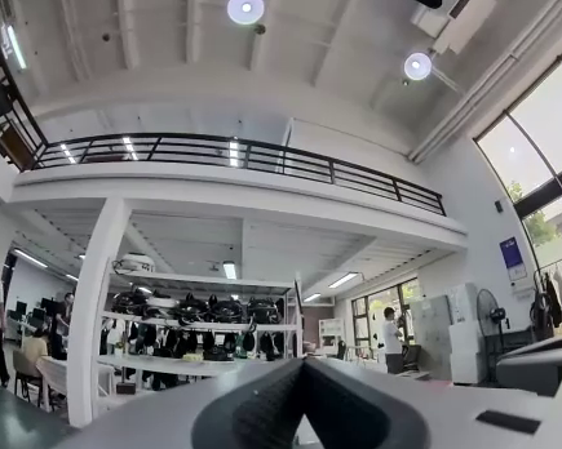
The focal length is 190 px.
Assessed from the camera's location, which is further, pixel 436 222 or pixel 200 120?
pixel 200 120

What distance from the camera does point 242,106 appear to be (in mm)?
3776

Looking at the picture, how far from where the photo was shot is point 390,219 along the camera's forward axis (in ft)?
8.296

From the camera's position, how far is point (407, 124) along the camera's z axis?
4.297 metres

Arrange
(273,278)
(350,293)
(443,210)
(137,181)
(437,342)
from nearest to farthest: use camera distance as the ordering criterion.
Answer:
(137,181)
(437,342)
(443,210)
(273,278)
(350,293)

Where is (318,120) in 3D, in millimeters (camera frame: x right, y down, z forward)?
(720, -2151, 3848)

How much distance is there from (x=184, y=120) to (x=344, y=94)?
4.118 metres

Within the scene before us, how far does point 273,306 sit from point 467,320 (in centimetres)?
327.2

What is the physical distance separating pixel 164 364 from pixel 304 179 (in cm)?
251.3

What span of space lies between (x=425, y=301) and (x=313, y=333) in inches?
174.59

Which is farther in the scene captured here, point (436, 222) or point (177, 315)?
point (436, 222)

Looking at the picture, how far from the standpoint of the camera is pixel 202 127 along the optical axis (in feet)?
17.202

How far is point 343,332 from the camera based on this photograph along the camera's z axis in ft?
19.101

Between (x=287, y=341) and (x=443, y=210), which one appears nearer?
(x=287, y=341)

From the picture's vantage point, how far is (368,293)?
18.001 feet

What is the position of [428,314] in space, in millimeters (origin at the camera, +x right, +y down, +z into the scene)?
(2840, 1636, 2870)

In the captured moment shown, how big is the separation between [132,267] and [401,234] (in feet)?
10.960

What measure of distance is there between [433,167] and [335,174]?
290.9cm

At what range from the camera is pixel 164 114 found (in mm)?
4763

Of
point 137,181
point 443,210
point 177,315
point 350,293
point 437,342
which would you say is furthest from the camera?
point 350,293

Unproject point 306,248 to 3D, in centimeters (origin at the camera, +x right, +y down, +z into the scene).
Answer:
(46.7, 42.8, 350.3)

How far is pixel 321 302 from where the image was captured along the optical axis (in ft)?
21.721

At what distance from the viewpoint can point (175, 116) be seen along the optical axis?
16.042 feet
